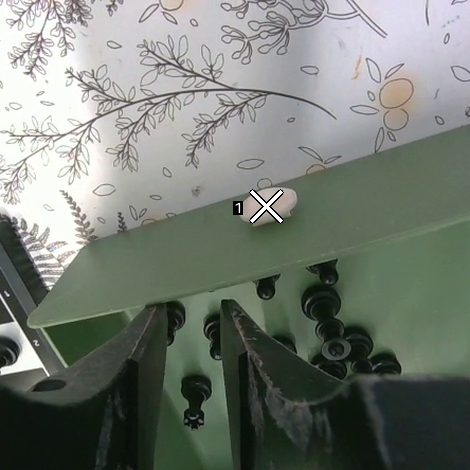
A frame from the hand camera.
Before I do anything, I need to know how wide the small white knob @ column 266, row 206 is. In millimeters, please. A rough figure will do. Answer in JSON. {"value_mm": 12}
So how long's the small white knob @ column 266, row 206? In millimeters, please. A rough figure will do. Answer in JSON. {"value_mm": 22}
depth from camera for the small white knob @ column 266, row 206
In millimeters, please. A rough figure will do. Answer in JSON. {"value_mm": 146}
